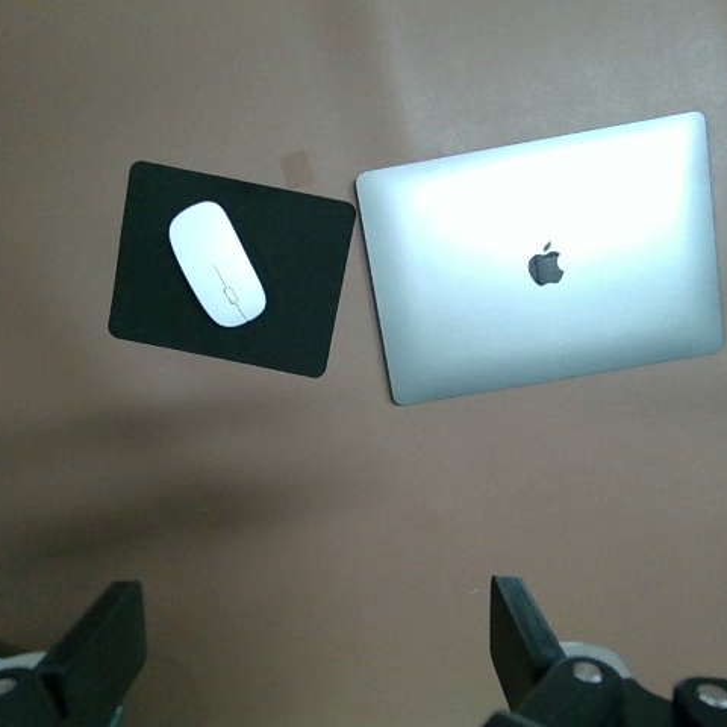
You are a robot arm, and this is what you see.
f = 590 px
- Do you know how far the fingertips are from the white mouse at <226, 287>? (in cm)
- Close to 39.1 centimetres.
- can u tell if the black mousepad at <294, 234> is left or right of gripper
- For the black mousepad at <294, 234>, it's left.
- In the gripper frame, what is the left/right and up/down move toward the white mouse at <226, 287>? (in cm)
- Move the gripper 10.6 centimetres left and 10.4 centimetres up.
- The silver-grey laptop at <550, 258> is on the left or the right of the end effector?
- The answer is right.
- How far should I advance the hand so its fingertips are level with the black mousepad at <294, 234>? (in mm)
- 378 millimetres.
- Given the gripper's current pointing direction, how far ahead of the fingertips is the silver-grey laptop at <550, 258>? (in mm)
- The silver-grey laptop at <550, 258> is 366 millimetres ahead.
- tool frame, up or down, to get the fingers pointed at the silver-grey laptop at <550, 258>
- Move the gripper up.
